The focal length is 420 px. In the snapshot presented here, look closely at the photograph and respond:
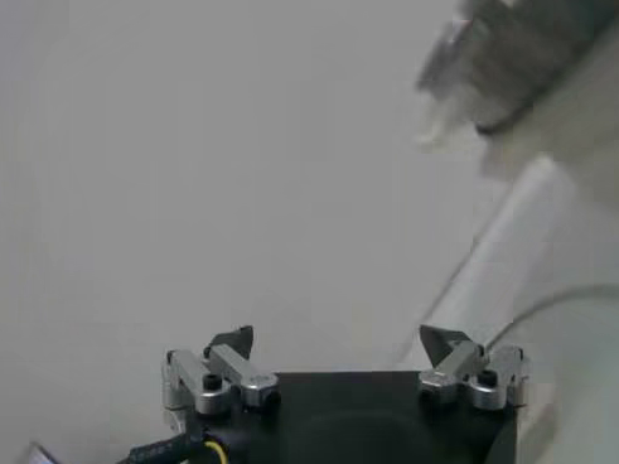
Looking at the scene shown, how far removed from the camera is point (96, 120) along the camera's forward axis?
2.181 ft

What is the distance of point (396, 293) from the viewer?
66.6 cm

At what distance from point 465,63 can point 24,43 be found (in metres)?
0.704

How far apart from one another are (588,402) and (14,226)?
0.822 m

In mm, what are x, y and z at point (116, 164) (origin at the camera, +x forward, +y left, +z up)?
(675, 313, 109)

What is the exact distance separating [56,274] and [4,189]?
16.3 centimetres

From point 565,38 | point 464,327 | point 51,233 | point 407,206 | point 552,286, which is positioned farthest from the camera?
point 51,233

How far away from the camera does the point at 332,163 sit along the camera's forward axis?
2.136 ft

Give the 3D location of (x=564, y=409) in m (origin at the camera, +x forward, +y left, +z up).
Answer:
(0.310, -0.195, -0.135)

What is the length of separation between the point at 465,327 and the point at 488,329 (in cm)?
5.7

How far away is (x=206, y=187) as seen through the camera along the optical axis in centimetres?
67.0

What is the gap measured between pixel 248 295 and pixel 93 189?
1.014ft

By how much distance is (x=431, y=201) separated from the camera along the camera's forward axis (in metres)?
0.646

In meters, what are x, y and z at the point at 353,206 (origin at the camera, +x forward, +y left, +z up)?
(0.656, -0.070, 0.041)

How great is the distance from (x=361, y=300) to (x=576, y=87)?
1.568ft

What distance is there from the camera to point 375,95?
2.080 ft

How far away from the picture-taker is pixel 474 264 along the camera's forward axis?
2.011 ft

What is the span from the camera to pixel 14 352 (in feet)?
2.393

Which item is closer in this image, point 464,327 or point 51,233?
point 464,327

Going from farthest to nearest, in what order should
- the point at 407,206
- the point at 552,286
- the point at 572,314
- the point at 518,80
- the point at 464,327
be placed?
the point at 407,206 → the point at 464,327 → the point at 552,286 → the point at 572,314 → the point at 518,80

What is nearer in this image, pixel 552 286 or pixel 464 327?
pixel 552 286

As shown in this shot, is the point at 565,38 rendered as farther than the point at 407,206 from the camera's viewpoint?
No

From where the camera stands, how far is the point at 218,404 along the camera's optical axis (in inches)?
6.01
